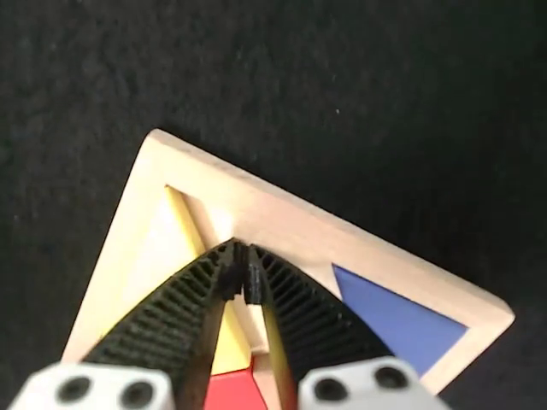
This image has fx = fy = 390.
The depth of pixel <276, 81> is 10.2cm.
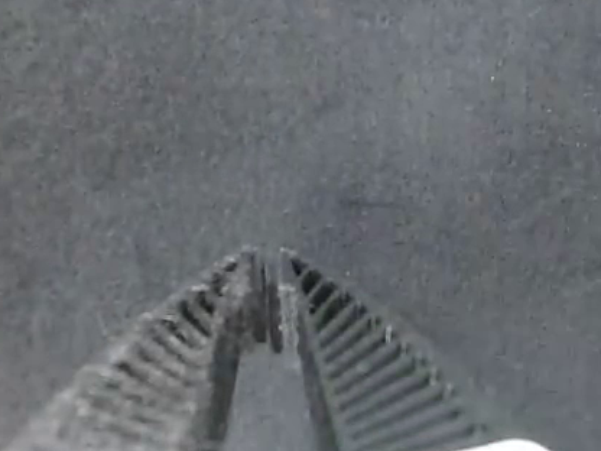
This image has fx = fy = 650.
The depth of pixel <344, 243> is 13.7cm.
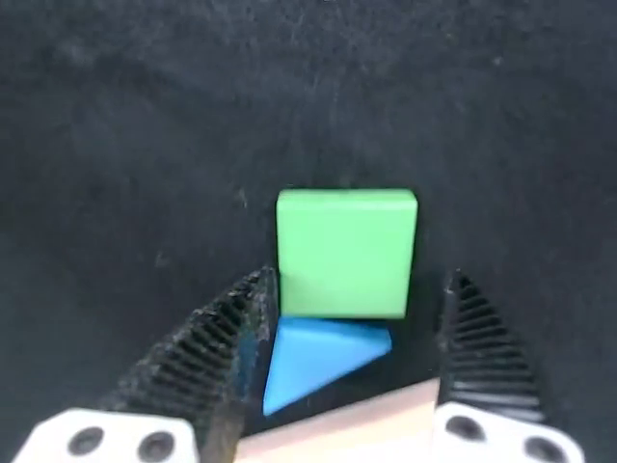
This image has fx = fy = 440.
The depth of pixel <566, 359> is 15.6cm.
